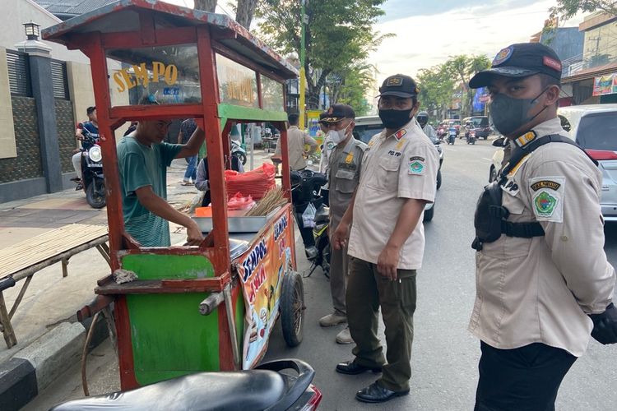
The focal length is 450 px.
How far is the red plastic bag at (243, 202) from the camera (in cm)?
355.7
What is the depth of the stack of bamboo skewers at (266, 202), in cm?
355.3
